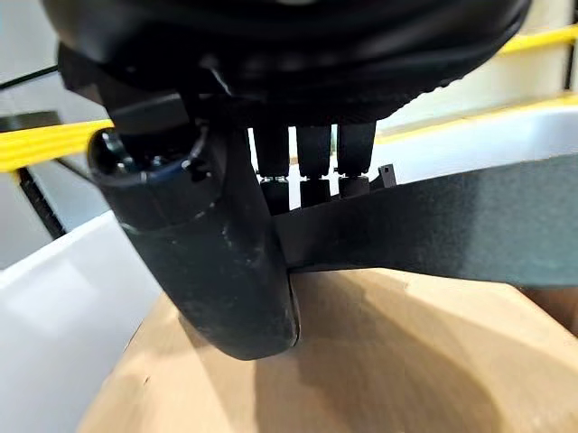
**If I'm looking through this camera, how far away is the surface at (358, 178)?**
13.4 centimetres

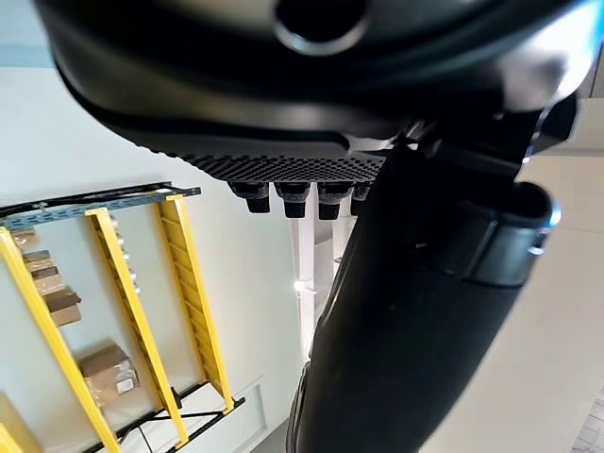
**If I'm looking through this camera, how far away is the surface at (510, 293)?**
6.7 centimetres

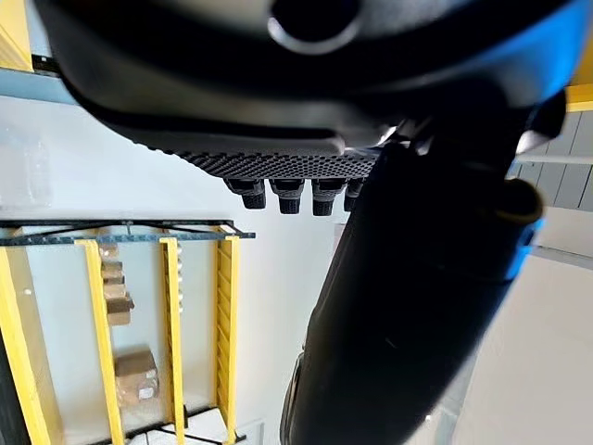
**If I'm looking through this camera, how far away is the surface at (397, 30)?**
4.8 centimetres

